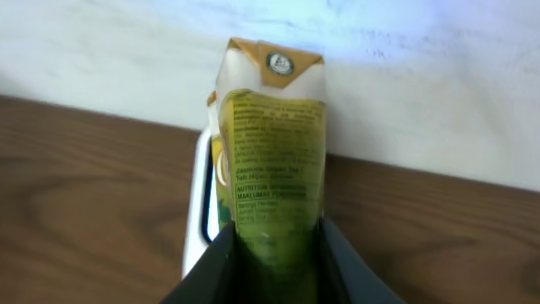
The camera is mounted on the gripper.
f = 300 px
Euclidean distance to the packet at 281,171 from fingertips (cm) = 2.9
